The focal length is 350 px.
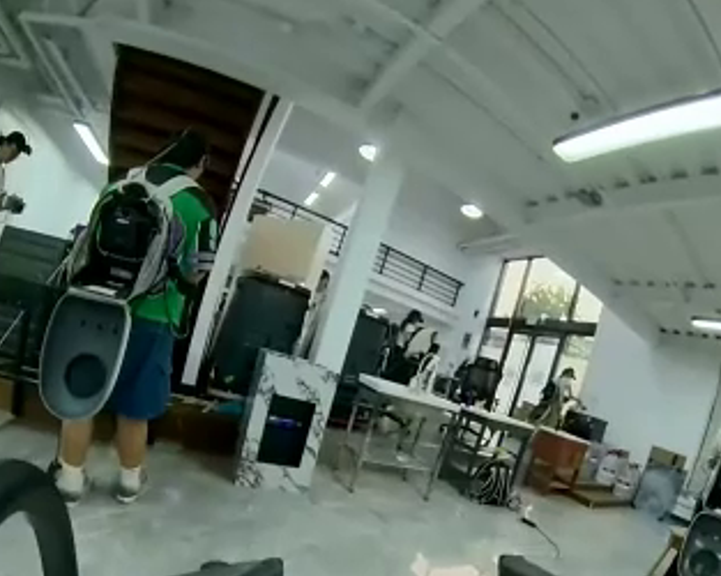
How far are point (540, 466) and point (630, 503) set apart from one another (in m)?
2.072

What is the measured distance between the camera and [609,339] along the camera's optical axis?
5.441 metres

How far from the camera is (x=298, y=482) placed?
6.314 ft

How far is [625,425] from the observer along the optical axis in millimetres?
4637

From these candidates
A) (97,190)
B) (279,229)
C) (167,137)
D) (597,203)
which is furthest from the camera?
(97,190)

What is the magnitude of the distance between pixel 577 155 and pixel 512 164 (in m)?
0.970

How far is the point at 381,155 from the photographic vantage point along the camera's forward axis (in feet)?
9.301

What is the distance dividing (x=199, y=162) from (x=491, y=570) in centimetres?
254.7

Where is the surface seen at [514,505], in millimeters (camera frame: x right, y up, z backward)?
(1411, -1908, -2530)

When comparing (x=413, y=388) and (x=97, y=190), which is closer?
(x=413, y=388)

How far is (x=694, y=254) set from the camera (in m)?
2.709

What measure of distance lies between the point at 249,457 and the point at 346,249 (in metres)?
1.600

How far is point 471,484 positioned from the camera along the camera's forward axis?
8.663 feet

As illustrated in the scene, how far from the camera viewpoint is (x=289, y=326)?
270.8 cm

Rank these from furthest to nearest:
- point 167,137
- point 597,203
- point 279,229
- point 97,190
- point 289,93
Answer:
point 97,190
point 279,229
point 167,137
point 289,93
point 597,203

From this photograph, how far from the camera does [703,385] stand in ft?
12.842

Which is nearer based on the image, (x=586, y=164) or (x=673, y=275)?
(x=586, y=164)

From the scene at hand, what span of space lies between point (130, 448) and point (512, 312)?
547.5 cm

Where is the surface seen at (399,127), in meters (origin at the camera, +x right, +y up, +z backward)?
(0.298, 1.321, -2.901)

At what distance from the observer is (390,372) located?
349.3 centimetres

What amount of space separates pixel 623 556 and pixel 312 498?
2.645 meters

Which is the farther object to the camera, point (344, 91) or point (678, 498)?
point (678, 498)

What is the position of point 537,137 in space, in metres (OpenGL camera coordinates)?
(1.304, 1.222, -2.540)
